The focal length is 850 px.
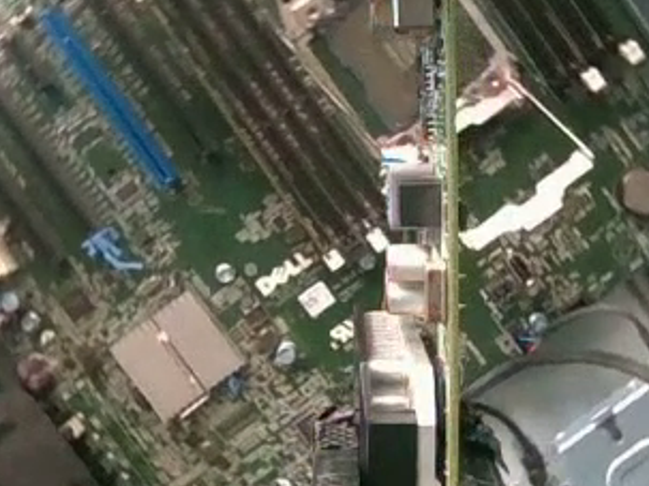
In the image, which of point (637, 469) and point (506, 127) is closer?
point (637, 469)

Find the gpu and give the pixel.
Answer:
(418,228)

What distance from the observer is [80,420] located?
38.5 cm

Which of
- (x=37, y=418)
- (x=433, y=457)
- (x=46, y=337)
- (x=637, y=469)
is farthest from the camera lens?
(x=46, y=337)

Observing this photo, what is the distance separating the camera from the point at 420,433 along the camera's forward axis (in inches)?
4.88

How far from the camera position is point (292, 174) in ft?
1.215

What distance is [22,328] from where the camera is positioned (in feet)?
1.247

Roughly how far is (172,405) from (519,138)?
0.192 metres

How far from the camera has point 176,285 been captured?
377 millimetres

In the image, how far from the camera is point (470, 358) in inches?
14.95

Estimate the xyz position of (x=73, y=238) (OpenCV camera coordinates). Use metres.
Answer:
(-0.110, -0.002, 0.376)

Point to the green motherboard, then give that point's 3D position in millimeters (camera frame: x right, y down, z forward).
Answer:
[195, 208], at (-56, -16, 374)

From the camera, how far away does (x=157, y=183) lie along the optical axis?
0.372m

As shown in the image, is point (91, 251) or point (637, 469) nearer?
point (637, 469)

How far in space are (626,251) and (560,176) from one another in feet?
0.242

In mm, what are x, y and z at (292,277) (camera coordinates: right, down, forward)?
(-14, 15, 377)

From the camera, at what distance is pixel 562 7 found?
35.9 centimetres

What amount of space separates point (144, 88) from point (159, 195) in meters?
0.047

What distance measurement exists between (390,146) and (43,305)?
6.62 inches
